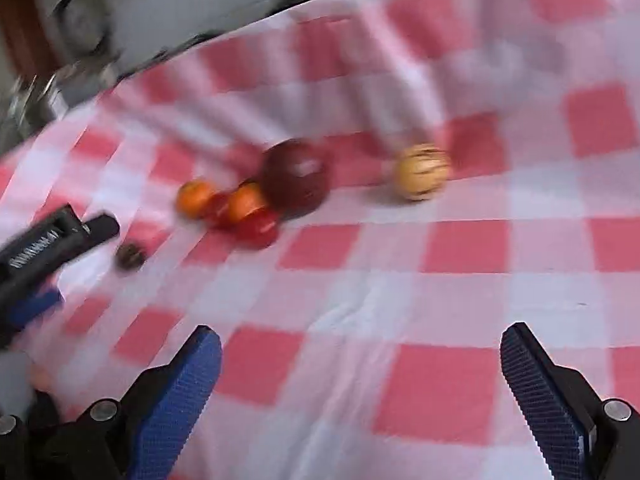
Cutting a strip off one side of this photo to lose the dark red fruit @ [296, 180] but keep the yellow fruit @ [421, 173], which side should I cut, right or left?
(a) left (b) right
Answer:
a
To push the yellow fruit @ [421, 173] off the nearer of the photo's left and right edges, which side of it do I poke, right or left?
(a) right (b) left
Answer:
b
